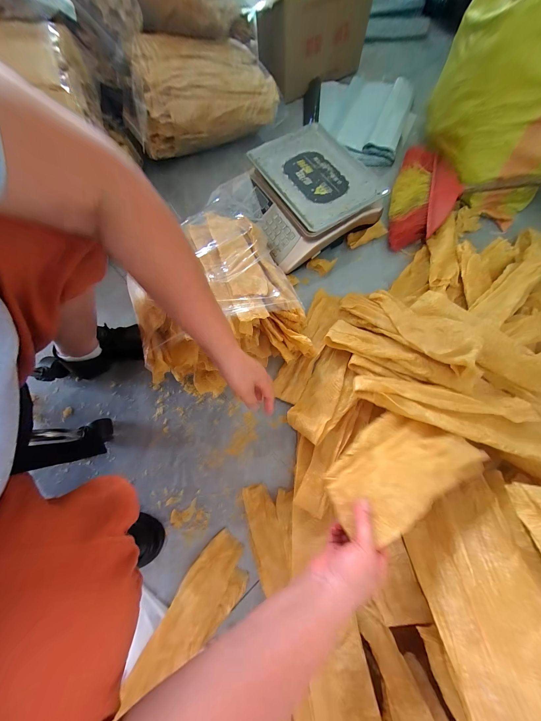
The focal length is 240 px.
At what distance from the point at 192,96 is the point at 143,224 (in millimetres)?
732

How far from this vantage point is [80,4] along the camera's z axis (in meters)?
0.566

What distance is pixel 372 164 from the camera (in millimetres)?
789

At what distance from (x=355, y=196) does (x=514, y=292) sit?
0.437 m

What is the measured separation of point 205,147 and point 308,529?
1.121 metres

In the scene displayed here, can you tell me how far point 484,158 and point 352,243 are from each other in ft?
1.336

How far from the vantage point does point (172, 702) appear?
0.618ft

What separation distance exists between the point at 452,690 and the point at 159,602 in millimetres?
470

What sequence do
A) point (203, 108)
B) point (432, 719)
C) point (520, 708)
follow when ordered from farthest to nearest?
point (203, 108)
point (432, 719)
point (520, 708)

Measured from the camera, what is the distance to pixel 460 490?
405mm

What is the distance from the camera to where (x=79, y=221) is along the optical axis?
0.751ft

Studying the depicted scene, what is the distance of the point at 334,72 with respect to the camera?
0.903 m

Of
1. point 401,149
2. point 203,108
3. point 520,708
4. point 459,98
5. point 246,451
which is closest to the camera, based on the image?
point 520,708

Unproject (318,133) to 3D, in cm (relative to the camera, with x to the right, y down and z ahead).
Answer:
(13.6, -65.0, 67.5)

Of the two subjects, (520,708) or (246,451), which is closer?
(520,708)

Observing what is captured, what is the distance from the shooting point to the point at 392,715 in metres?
0.292

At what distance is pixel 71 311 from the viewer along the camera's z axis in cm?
40.0

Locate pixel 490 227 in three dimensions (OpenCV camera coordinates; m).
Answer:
(0.646, -0.392, 0.696)

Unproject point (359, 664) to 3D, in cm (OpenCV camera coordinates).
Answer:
(12.1, 41.5, 32.3)

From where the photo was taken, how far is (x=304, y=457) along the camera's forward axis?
0.478 m

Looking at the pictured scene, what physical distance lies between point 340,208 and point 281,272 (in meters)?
0.238

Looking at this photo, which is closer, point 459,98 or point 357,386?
point 357,386

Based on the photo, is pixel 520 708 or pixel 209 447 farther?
pixel 209 447
